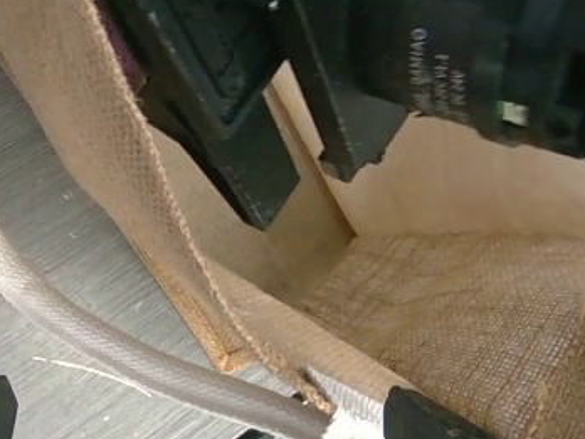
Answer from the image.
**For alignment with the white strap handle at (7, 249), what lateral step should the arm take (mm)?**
Probably 76 mm left.

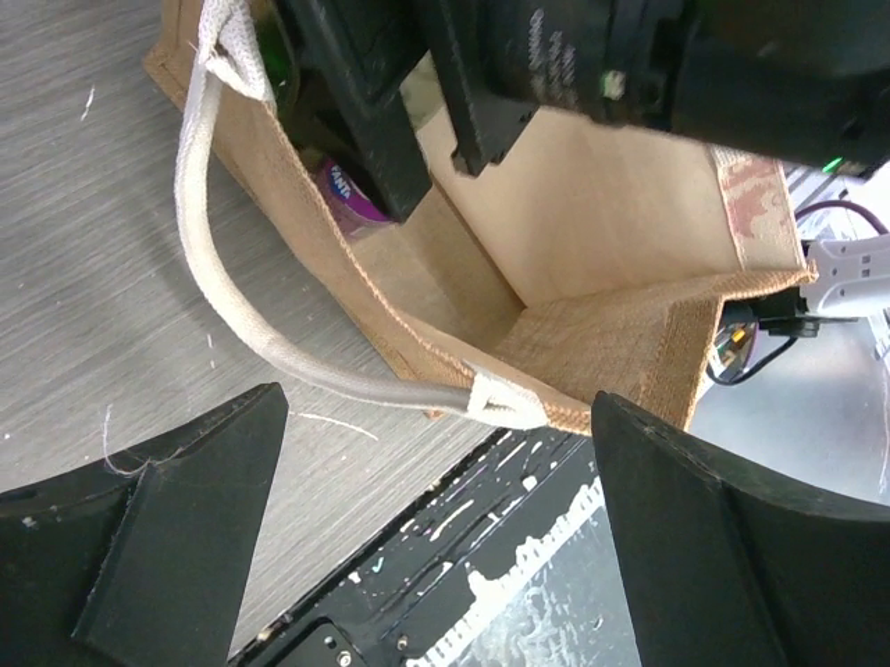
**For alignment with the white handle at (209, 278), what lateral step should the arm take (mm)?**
Probably 120 mm left.

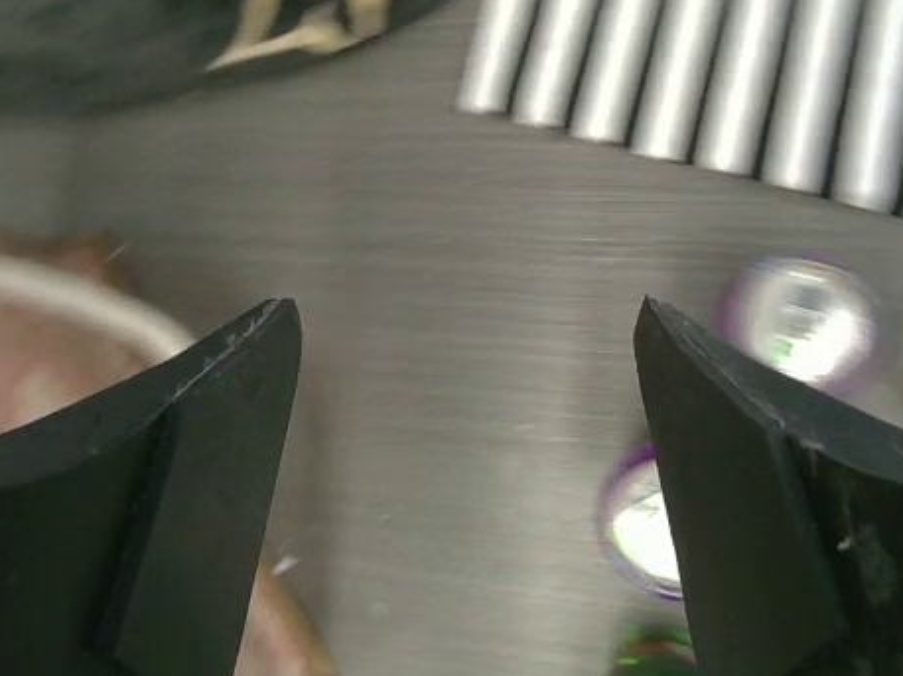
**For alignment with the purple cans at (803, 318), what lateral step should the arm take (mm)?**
Probably 140 mm right.

